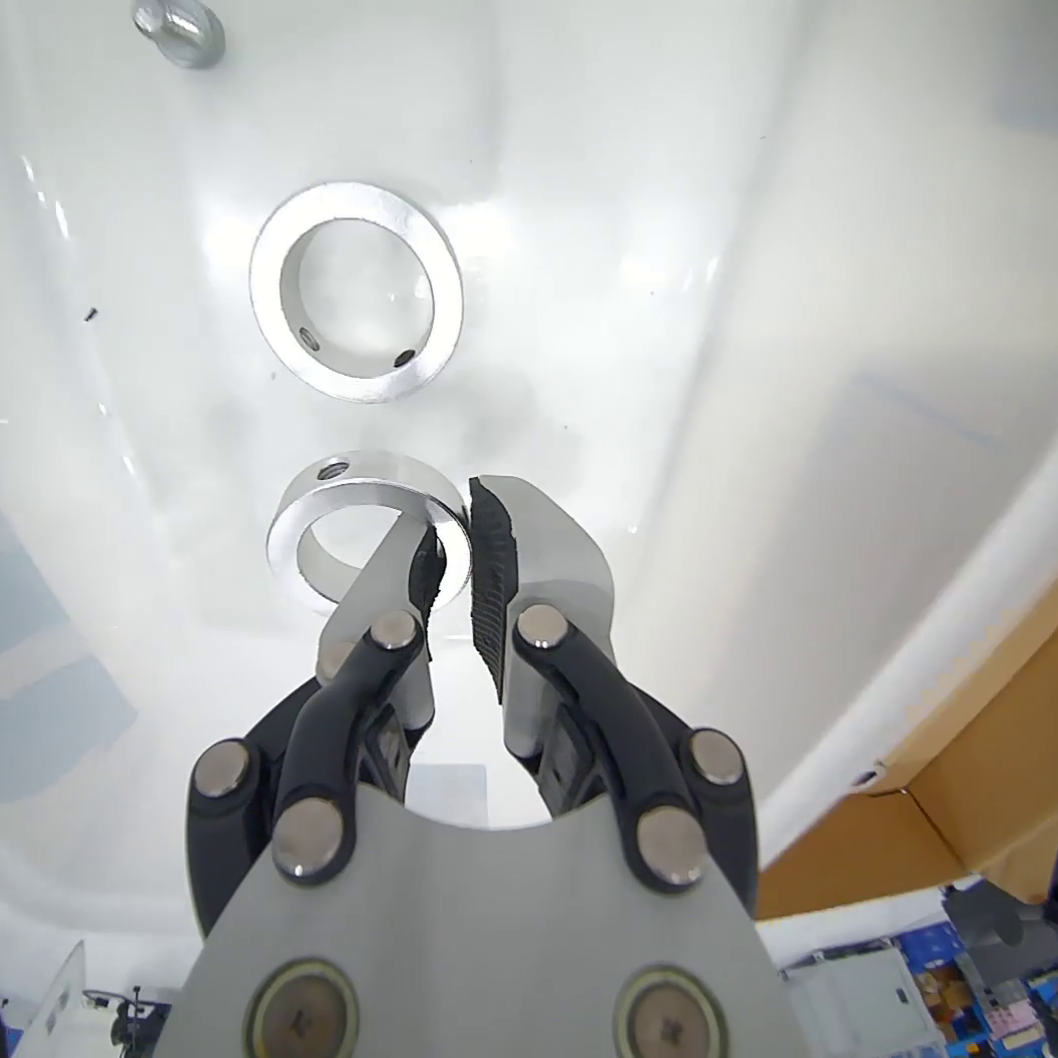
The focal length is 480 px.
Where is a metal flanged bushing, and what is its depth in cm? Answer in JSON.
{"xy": [323, 365], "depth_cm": 12.0}
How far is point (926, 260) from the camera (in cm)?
12.8
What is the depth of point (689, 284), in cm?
12.9
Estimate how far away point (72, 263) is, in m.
0.116
